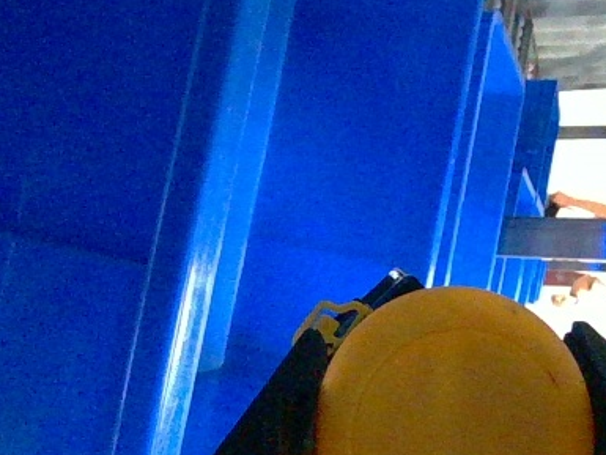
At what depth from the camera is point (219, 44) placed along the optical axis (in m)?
0.20

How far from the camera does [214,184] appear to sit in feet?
0.66

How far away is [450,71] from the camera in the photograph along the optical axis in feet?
1.68

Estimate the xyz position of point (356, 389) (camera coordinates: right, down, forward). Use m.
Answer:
(0.007, 0.021, 0.083)

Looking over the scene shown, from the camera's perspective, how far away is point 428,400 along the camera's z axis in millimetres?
81

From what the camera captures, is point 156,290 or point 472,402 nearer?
point 472,402

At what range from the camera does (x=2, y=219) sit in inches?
9.31

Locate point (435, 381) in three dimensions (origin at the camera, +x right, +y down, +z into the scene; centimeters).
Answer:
(1.7, 2.0, 8.1)

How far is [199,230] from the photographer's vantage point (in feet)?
0.65

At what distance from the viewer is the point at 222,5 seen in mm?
200

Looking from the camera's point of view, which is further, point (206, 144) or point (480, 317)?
point (206, 144)

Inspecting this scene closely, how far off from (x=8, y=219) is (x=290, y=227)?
1.080ft

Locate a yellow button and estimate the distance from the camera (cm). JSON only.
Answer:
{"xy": [455, 429], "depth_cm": 8.0}

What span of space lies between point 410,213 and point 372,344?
0.44 meters

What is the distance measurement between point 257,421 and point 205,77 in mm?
139

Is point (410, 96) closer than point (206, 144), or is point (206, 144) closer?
point (206, 144)

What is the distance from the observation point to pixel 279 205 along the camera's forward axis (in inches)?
21.94

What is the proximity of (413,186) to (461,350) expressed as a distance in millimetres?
443
